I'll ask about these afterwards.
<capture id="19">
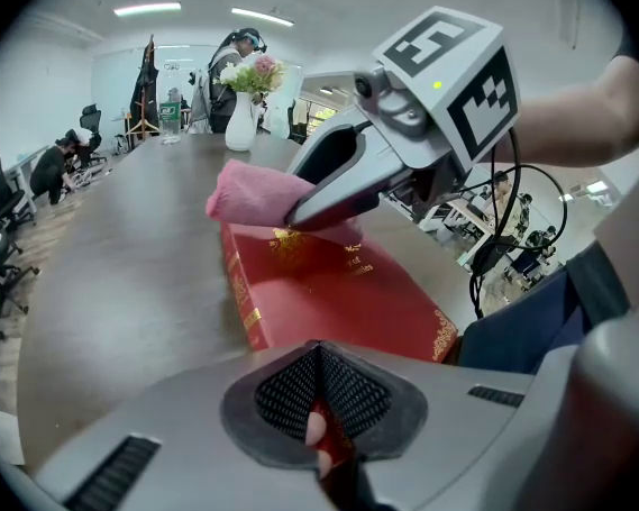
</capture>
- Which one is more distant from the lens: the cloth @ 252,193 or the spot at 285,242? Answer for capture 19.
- the spot at 285,242
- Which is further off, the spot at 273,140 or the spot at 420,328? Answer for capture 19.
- the spot at 273,140
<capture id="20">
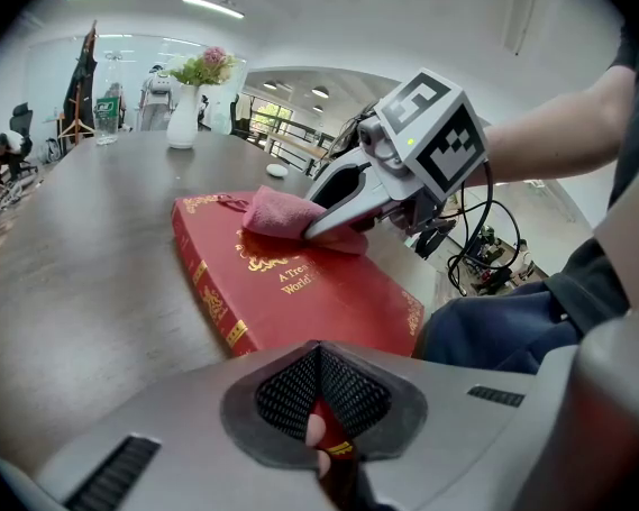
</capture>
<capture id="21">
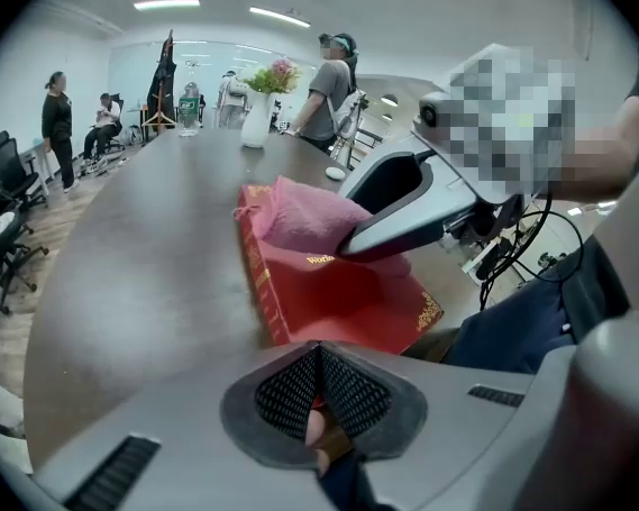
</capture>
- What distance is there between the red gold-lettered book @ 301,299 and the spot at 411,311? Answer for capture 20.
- 122 mm
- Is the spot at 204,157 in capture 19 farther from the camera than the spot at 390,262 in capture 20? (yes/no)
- yes
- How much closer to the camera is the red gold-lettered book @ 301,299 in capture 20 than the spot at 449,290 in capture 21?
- 165 mm
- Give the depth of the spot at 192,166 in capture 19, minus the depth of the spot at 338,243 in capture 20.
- 157 mm
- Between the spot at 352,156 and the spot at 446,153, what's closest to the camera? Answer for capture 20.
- the spot at 446,153
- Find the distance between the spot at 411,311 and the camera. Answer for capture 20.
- 166 mm
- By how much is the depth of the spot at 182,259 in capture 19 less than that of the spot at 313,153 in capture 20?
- 1730 mm
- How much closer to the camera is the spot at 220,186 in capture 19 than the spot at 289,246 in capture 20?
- 77 mm
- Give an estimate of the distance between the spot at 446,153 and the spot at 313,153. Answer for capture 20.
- 2165 mm
